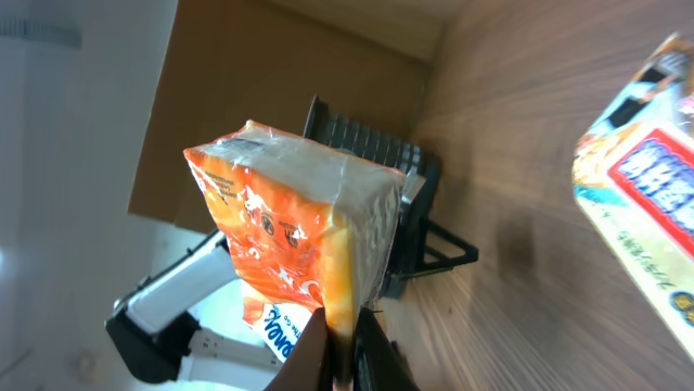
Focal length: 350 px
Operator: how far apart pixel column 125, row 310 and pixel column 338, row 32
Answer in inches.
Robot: 33.1 inches
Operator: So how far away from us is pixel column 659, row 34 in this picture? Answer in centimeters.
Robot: 28.9 centimeters
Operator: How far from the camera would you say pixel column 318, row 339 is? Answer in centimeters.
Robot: 7.3 centimeters
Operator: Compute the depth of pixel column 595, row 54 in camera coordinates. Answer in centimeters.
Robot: 35.4 centimeters
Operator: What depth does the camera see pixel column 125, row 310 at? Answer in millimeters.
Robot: 447 millimeters
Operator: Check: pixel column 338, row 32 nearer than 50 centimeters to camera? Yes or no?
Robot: no
